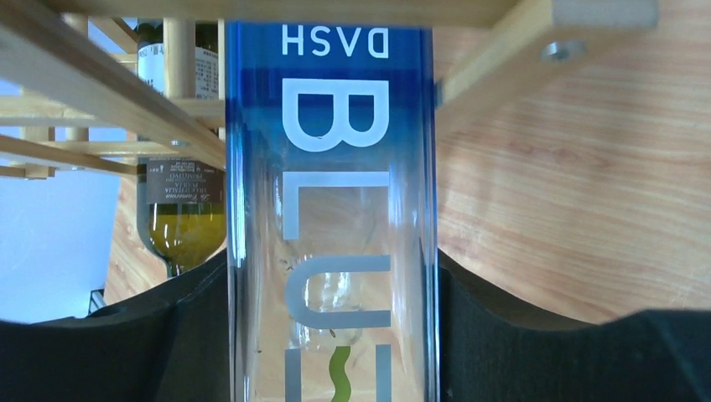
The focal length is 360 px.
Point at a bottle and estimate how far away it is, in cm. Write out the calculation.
Position in the image: (334, 318)
Edge pixels: (230, 213), (435, 210)
Size in pixels = sqrt((435 - 230)^2 + (213 - 210)^2) = 205 px
True size: about 5.5 cm
Depth = focal length * true size / size in pixels = 360 * 5.5 / 205 = 9.7 cm
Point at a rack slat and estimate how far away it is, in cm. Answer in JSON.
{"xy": [53, 62], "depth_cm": 6.8}
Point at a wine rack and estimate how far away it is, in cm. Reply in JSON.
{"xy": [85, 91], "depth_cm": 8.5}
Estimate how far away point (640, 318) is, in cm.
3.5
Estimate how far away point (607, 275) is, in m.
0.194
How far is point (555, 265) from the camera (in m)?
0.209
